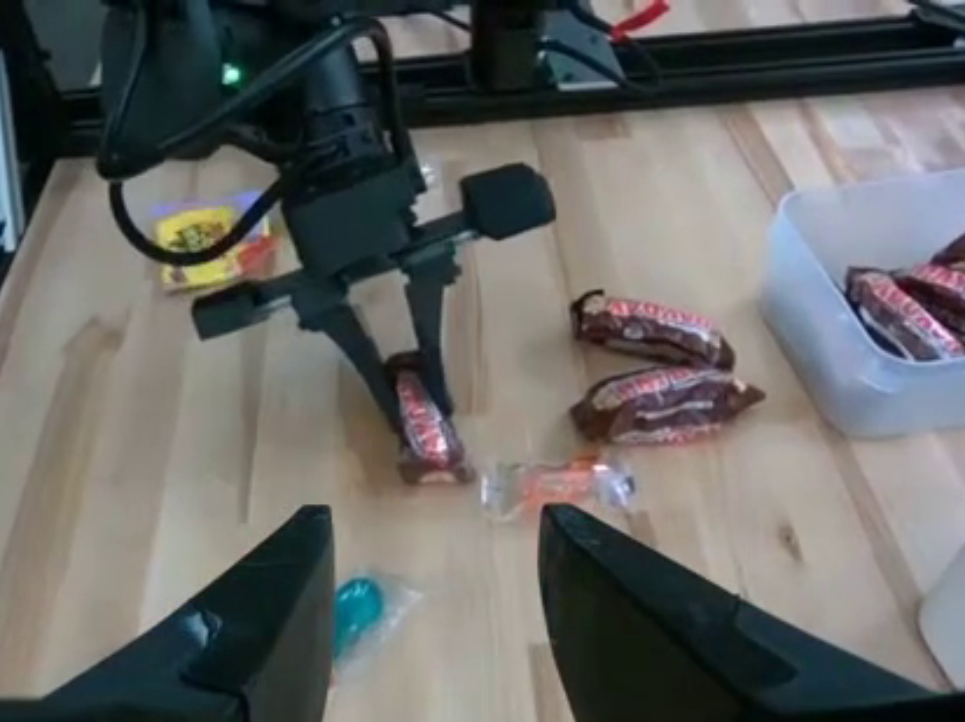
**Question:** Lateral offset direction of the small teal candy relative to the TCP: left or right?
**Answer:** Left

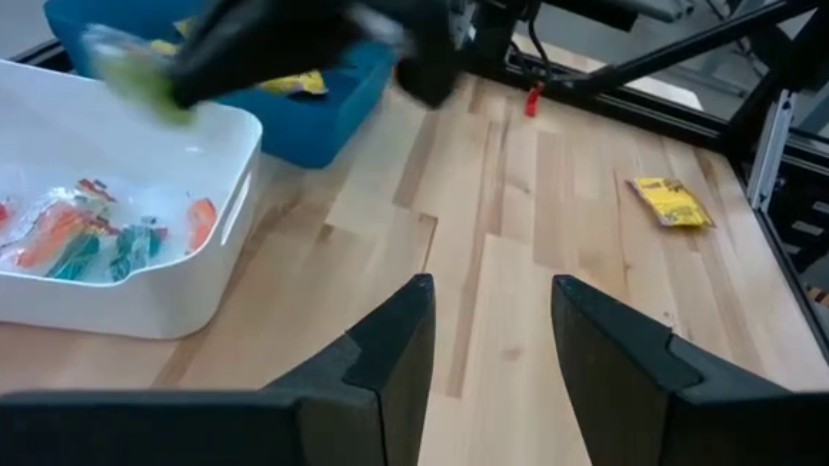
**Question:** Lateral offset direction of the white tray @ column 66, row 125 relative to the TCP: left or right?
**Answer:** Left

